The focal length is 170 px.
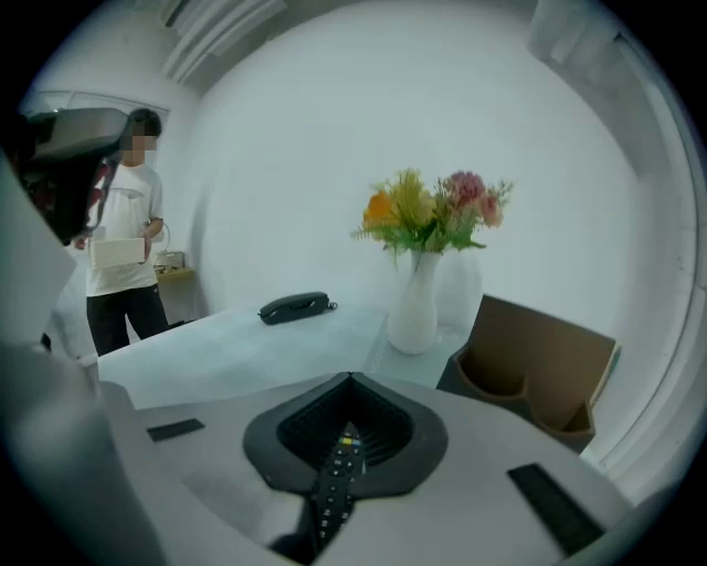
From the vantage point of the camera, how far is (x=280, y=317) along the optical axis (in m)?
0.38

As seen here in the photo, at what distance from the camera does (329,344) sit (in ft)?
1.10

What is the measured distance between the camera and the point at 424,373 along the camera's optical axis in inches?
10.20

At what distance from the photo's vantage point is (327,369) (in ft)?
0.85

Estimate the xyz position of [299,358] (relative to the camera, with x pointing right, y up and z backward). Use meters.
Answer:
(-0.097, -0.130, -0.280)

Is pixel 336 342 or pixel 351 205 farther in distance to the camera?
pixel 351 205

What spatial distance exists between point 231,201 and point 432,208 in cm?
98.1

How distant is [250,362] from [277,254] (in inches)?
19.87

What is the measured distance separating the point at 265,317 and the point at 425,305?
0.35 metres

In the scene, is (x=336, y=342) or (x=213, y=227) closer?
(x=336, y=342)

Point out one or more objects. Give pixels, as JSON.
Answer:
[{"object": "person", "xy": [129, 205]}, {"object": "holder", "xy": [540, 364]}]

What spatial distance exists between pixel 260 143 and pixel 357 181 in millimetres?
587

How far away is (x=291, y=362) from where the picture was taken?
10.59 inches

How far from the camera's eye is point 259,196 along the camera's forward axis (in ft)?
2.11

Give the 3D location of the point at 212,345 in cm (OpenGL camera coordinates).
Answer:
(-28.8, -12.0, -27.0)

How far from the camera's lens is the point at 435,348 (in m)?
0.33

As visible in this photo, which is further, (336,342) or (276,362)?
(336,342)

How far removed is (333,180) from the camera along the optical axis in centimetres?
52.0
